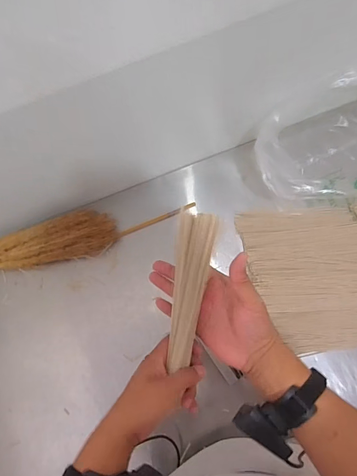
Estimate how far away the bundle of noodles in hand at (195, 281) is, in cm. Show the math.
Endpoints: (200, 213), (179, 369)
Physical span ≈ 18.8 cm
Span in pixels = √((200 - 179)² + (369 - 213)²) = 157 px
Focal length ≈ 360 px
Depth = focal length · physical span / span in pixels = 360 · 18.8 / 157 = 43.1 cm
